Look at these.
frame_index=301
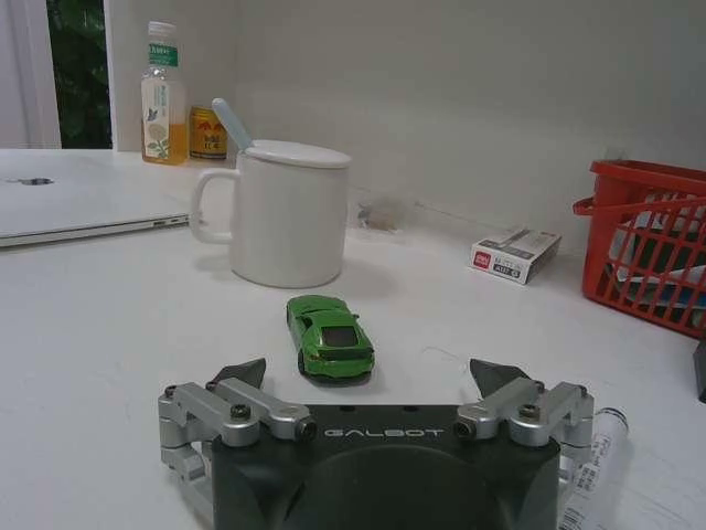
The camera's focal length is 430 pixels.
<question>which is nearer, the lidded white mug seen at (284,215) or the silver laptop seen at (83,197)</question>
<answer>The lidded white mug, it seems.</answer>
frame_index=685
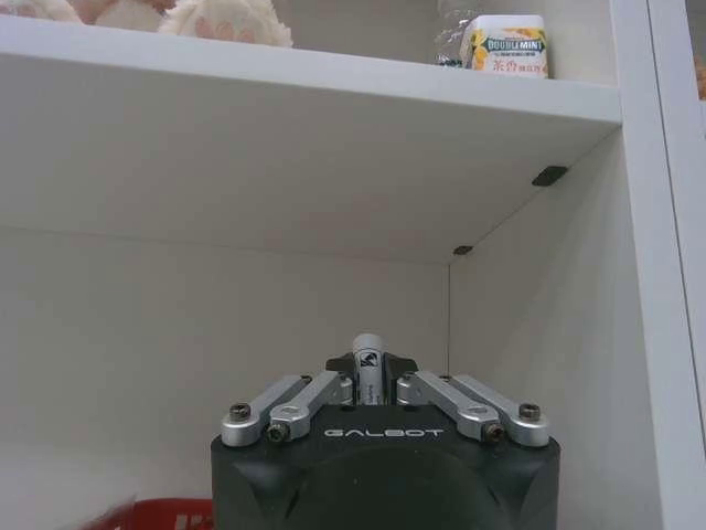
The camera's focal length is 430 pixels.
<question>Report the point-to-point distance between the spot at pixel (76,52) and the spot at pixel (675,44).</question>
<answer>Best guess: 25.7 cm.</answer>
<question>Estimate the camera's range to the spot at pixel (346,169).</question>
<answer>Roughly 23.8 cm from the viewpoint.</answer>
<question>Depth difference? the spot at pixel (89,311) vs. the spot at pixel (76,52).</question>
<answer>It's 20.3 cm deeper.</answer>
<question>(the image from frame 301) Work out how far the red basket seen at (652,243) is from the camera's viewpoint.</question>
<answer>That's 33.4 cm.</answer>
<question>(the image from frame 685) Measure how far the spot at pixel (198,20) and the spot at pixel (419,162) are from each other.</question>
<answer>Looks like 13.2 cm.</answer>
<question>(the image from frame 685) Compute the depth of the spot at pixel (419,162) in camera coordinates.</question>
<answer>The depth is 22.5 cm.</answer>
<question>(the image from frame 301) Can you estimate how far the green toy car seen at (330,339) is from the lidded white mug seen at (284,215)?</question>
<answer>Just about 11.4 cm.</answer>
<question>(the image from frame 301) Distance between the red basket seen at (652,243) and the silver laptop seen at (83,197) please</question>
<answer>Roughly 51.8 cm.</answer>
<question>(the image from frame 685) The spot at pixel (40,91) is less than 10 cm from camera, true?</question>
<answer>No</answer>
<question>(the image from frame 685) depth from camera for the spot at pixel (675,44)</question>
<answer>About 19.5 cm from the camera.</answer>
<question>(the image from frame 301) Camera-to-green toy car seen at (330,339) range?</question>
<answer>I'd say 22.1 cm.</answer>
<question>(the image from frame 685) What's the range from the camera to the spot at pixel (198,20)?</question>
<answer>Close to 21.3 cm.</answer>
